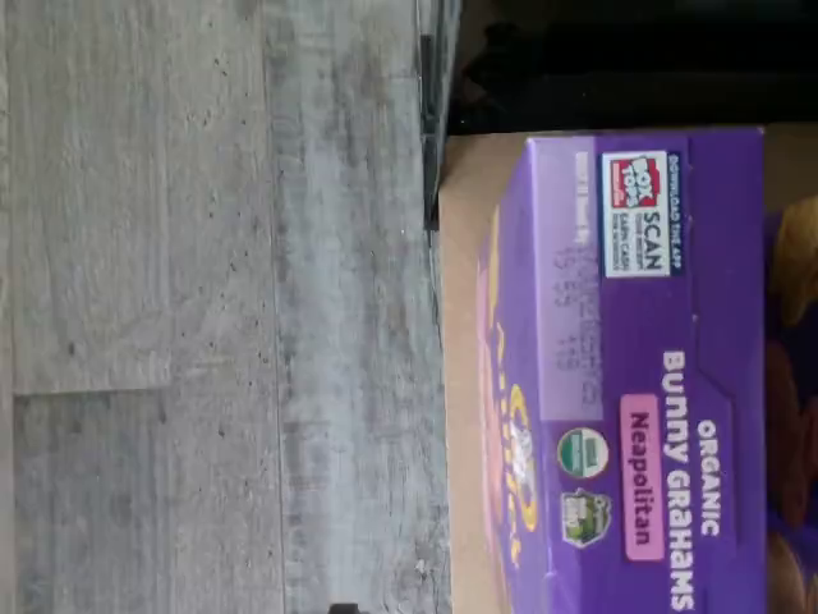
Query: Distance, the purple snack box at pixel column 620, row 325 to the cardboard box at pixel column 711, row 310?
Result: 1.8 cm
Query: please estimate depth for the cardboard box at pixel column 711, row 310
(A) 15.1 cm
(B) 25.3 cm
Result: (A)
